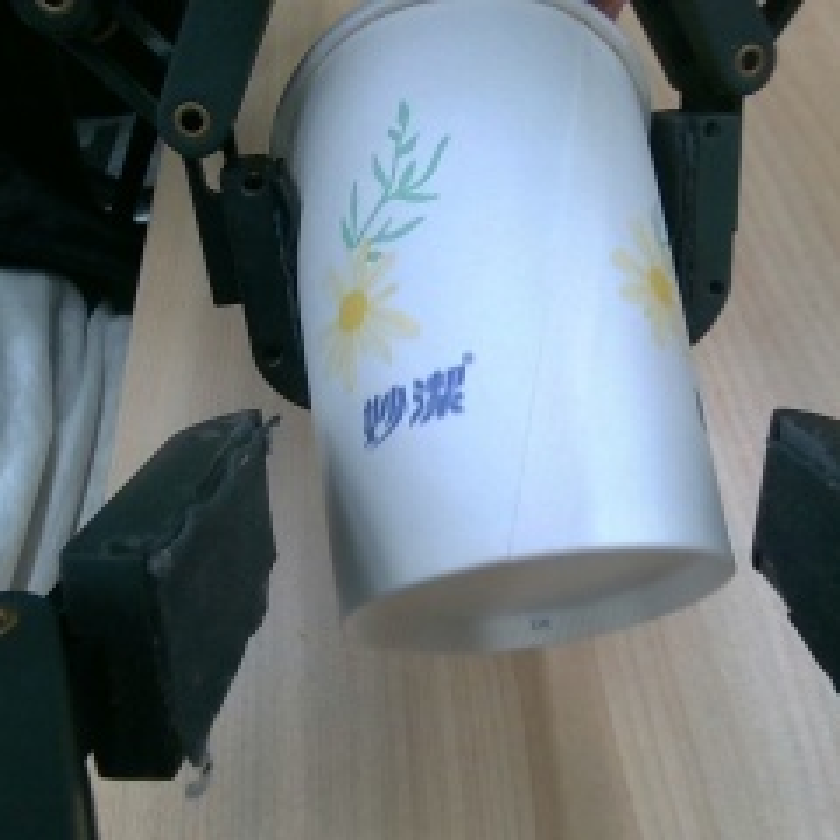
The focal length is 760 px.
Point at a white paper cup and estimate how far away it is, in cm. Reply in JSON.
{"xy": [523, 509], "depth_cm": 8.7}
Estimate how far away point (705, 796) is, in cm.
16.5
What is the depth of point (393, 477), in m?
0.09
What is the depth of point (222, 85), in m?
0.11
